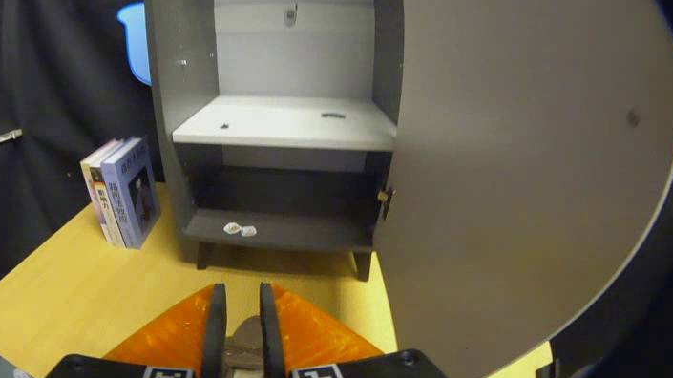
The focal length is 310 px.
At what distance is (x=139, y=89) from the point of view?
685mm

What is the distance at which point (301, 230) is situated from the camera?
0.53 meters

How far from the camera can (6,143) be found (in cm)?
53.5

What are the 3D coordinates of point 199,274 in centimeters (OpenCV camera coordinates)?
(-25.4, 19.8, 54.7)

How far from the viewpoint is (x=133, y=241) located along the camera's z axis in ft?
1.86

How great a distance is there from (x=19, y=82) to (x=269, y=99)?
2.655 ft

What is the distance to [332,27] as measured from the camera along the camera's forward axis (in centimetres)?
56.7

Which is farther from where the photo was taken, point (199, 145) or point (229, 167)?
point (229, 167)

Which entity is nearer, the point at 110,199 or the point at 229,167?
the point at 110,199

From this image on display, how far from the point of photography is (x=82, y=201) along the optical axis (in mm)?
821

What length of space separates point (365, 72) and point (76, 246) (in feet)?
2.61

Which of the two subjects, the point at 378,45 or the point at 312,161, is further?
the point at 312,161

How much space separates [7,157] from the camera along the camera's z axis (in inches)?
21.60

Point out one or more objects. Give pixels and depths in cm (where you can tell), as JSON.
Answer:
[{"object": "dark grey shoe cabinet", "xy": [179, 38], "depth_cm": 37.9}, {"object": "brown shoe", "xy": [244, 367]}, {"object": "dark bottom shelf", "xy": [284, 230], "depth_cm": 52.1}, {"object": "wooden table", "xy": [74, 291], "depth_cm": 41.6}]

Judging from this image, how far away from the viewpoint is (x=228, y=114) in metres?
0.51

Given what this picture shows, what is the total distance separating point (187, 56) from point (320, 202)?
39.2 cm

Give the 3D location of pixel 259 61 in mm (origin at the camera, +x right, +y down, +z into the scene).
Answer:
(-152, -309, 596)

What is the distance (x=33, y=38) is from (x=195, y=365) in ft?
3.52
